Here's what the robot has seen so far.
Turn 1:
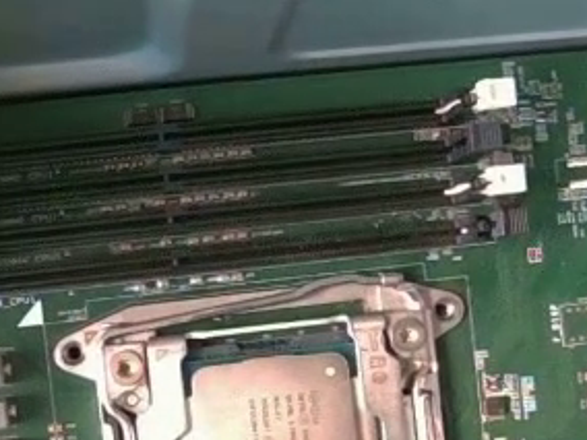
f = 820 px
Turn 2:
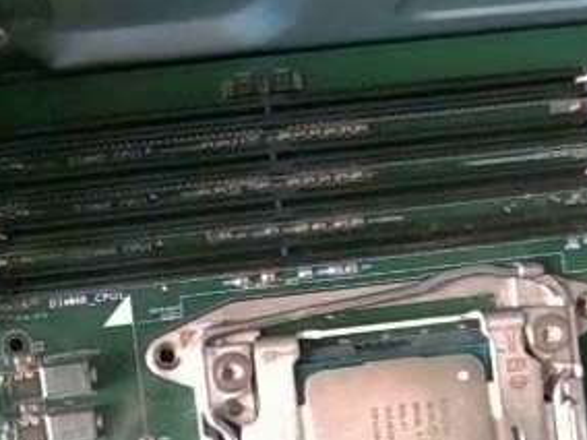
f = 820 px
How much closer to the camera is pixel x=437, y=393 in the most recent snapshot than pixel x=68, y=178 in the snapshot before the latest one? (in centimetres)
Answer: 2.7 cm
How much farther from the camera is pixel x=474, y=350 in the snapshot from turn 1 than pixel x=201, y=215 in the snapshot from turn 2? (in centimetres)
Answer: 3.7 cm
